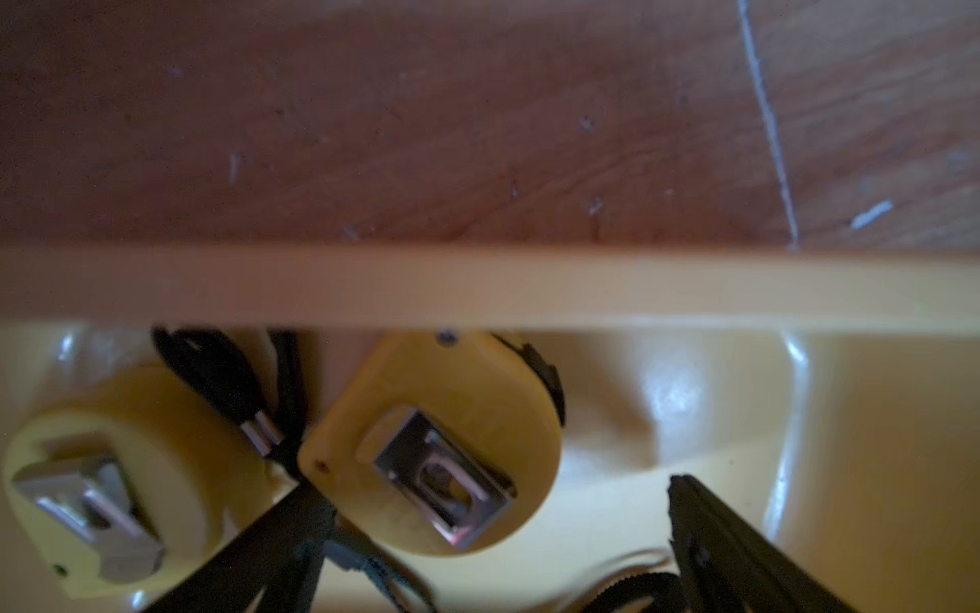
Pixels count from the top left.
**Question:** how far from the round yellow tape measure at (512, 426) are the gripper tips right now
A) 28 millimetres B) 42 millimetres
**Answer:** A

